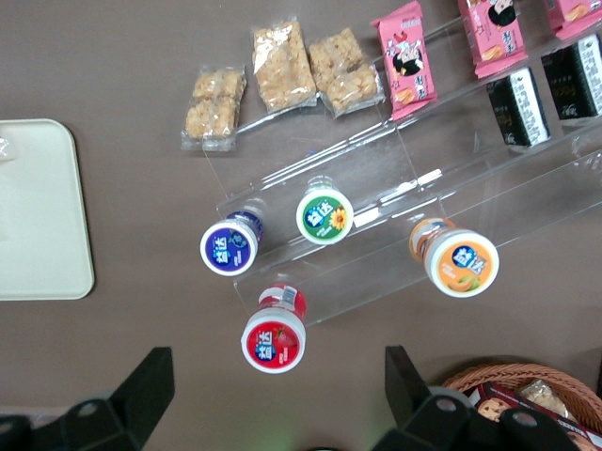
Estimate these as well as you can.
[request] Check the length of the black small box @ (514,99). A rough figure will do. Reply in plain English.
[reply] The estimate for the length of the black small box @ (514,99) is 3 in.
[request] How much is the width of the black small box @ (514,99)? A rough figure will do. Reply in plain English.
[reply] The real-world width of the black small box @ (514,99) is close to 2 in.
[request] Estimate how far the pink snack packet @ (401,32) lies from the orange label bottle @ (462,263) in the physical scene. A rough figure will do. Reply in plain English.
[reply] The real-world distance between the orange label bottle @ (462,263) and the pink snack packet @ (401,32) is approximately 11 in.
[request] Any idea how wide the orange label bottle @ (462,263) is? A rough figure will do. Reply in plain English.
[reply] The real width of the orange label bottle @ (462,263) is roughly 2 in.
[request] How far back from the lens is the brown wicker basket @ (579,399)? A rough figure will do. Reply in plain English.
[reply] From the viewpoint of this photo, the brown wicker basket @ (579,399) is 20 in away.
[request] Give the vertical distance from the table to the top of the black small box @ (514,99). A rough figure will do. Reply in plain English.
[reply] Measured up from the table, the highest point of the black small box @ (514,99) is at 6 in.
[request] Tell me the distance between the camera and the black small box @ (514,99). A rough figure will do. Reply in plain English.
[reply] Looking through the camera, the black small box @ (514,99) is about 14 in away.
